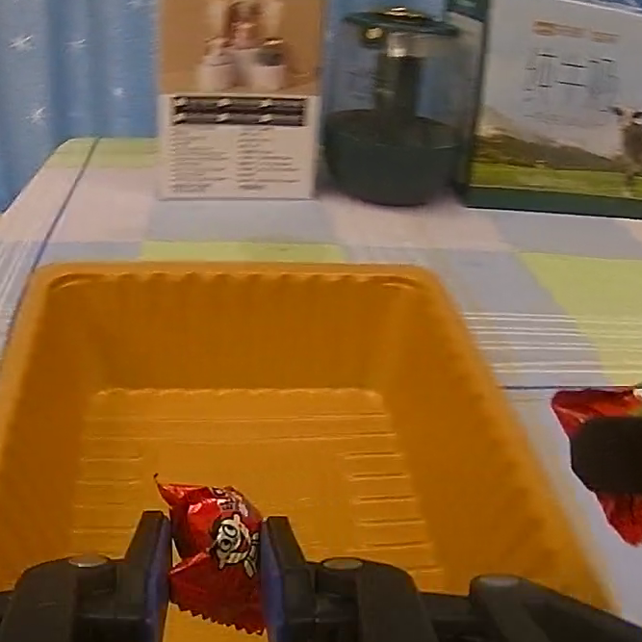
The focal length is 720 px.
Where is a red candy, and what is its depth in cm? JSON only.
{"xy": [218, 522], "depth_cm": 14.0}
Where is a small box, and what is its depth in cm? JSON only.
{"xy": [239, 39], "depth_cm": 52.9}
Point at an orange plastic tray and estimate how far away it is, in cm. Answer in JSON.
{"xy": [330, 392], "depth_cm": 38.7}
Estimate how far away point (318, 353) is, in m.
0.38
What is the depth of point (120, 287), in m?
0.36
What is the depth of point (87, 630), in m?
0.09
